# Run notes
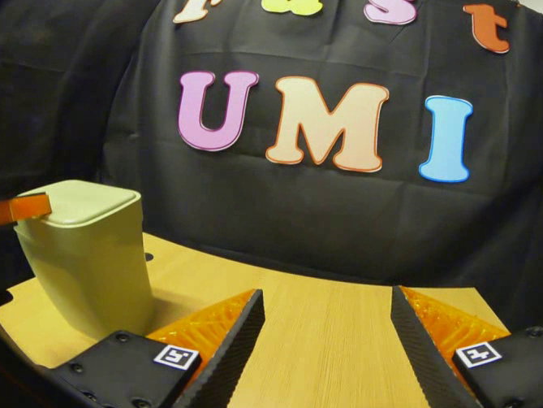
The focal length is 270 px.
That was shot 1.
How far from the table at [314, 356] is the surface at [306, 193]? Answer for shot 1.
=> 537mm
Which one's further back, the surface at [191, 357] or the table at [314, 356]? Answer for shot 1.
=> the table at [314, 356]
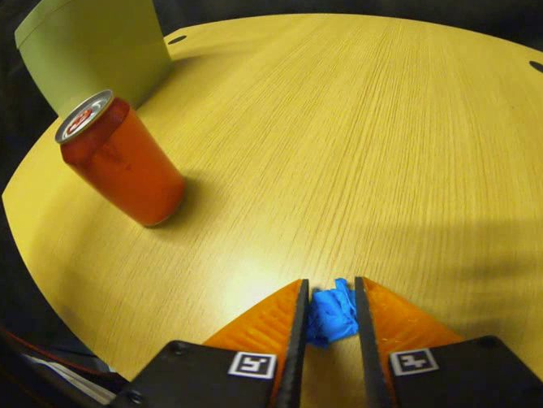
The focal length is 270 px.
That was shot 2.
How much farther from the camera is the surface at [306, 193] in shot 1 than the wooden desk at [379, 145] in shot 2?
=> 606mm
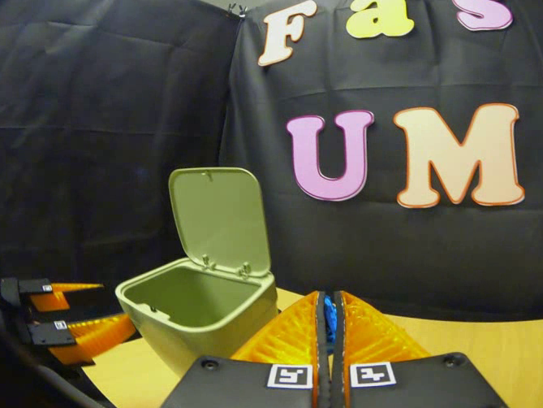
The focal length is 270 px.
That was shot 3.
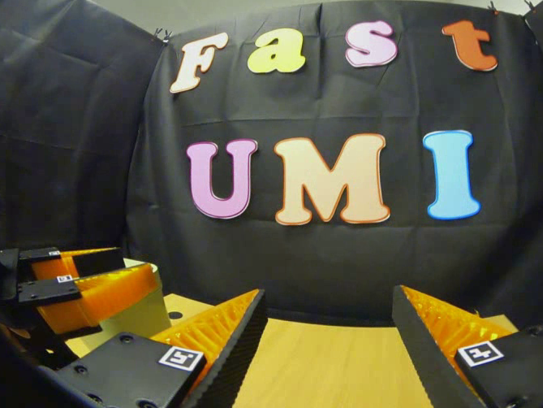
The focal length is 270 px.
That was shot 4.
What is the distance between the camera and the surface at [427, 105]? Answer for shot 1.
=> 653mm
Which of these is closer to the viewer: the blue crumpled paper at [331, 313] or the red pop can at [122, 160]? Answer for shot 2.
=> the blue crumpled paper
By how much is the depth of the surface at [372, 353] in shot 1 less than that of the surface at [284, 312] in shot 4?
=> 467mm
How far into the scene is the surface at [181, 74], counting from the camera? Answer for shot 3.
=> 969mm
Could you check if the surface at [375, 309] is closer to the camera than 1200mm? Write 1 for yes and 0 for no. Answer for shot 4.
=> 1
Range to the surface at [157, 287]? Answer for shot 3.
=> 404mm
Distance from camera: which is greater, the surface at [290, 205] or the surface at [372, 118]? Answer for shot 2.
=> the surface at [372, 118]
